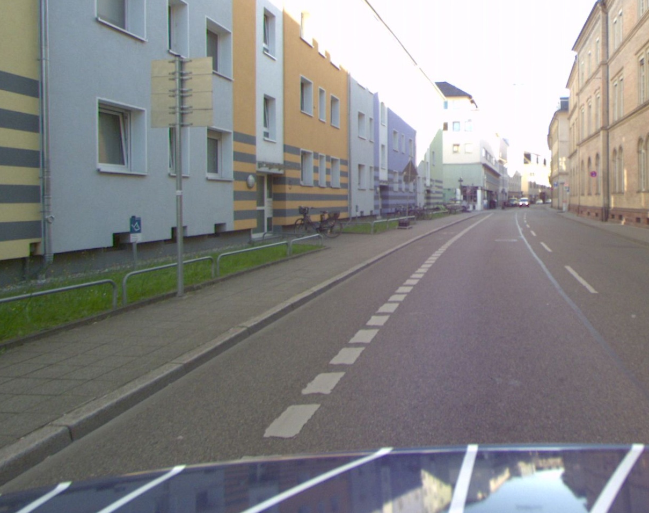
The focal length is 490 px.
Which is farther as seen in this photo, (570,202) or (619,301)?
(570,202)

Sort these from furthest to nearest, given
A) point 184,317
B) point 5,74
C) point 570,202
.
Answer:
point 570,202, point 5,74, point 184,317

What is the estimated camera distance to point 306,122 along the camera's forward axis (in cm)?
1931

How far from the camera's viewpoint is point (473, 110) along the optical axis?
61302 mm

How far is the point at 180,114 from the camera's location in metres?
7.81

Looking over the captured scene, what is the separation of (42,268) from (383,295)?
533cm

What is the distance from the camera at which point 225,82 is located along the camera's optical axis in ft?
46.5

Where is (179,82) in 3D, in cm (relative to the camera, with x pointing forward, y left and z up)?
(775, 195, 253)

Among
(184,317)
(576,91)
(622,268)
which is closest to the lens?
(184,317)

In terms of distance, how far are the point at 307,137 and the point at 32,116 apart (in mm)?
11132

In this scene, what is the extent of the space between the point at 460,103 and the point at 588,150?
109 ft

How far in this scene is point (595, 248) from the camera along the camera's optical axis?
14021 millimetres

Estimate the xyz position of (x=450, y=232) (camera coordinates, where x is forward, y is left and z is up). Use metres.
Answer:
(22.76, -6.06, 1.09)

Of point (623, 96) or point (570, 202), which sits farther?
point (570, 202)

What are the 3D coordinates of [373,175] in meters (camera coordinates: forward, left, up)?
(28.34, -3.00, 4.61)

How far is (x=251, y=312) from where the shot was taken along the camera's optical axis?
7.71 m

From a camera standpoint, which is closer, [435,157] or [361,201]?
[361,201]

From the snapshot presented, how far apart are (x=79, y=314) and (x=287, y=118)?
39.4 feet

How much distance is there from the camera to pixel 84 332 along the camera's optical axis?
6.83 meters

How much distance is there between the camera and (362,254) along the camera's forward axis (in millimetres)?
14067

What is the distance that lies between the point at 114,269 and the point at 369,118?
1860 cm

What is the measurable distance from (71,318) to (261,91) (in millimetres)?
10773

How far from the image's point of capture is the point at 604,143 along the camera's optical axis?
26.6 m
